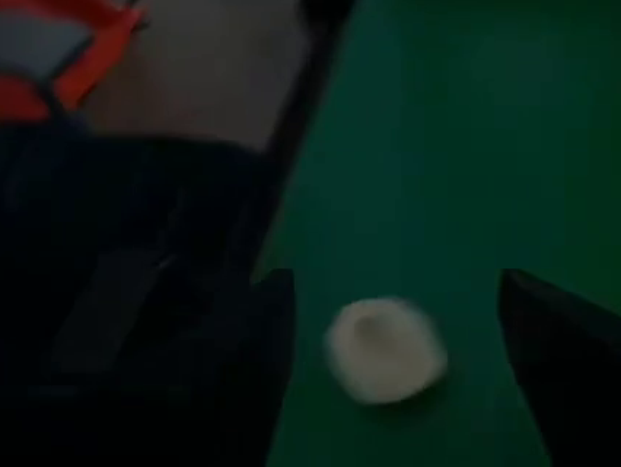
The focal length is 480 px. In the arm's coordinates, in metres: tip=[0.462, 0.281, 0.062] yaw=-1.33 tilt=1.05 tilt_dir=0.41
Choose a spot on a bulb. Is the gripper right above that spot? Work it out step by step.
Bulb: pixel (385, 350)
Spot straight below the gripper: (436, 360)
Error right in the picture ≈ -0.014 m
Error up in the picture ≈ 0.002 m
Picture right, in the arm's axes = (cos(yaw), sin(yaw)) = (cos(-1.33), sin(-1.33)) = (0.238, -0.971)
Picture up, in the arm's axes = (-sin(yaw), cos(yaw)) = (0.971, 0.238)
Move = error right × picture right + error up × picture up = -0.014 × (0.238, -0.971) + 0.002 × (0.971, 0.238) = (-0.001, 0.014) m
New position = tip + move = (0.462, 0.281) + (-0.001, 0.014) = (0.461, 0.295) m
Length of the move = √((-0.001)² + 0.014²) = 0.014 m
Lined up (within 0.02 m)? 0.014 < 0.02, so yes
